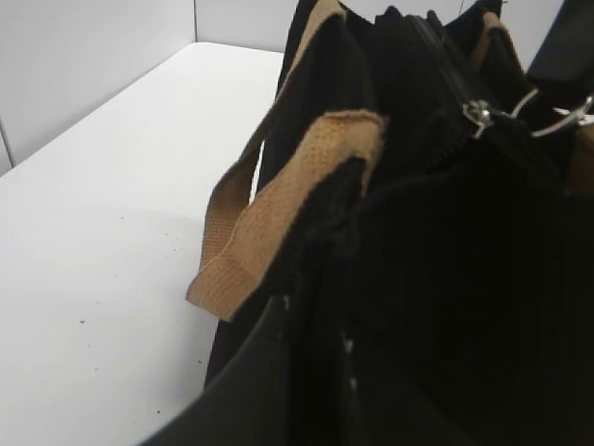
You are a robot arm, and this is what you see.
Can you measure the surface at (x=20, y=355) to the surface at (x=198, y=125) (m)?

0.277 m

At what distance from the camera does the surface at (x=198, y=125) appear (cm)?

46.5 cm

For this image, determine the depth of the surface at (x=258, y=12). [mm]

673 mm

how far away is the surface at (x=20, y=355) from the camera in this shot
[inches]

9.6 in

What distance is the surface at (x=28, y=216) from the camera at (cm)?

32.8 cm

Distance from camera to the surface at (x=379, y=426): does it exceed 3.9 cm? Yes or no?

Yes

